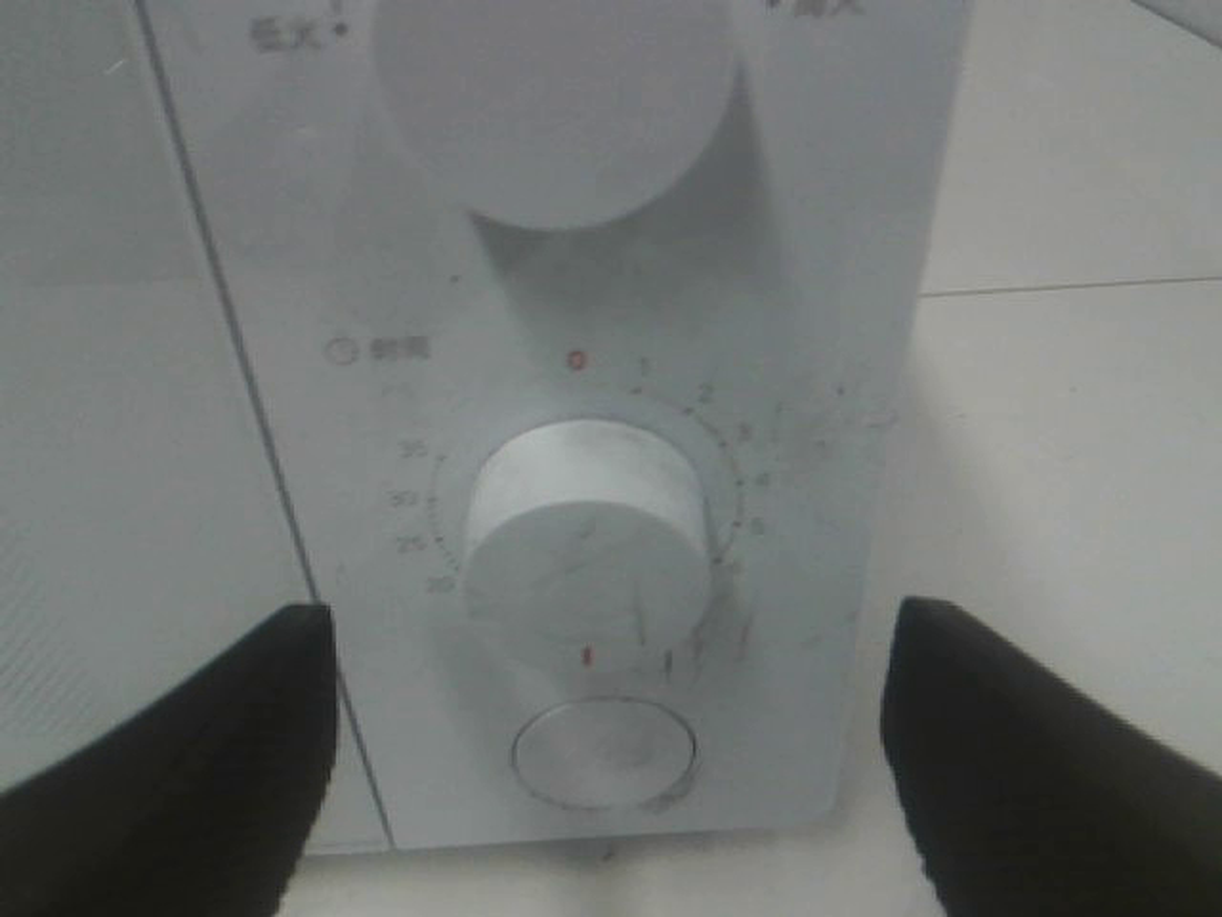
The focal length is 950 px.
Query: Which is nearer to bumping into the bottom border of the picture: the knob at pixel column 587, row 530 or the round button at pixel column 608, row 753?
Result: the round button
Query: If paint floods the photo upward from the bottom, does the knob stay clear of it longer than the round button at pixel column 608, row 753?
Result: yes
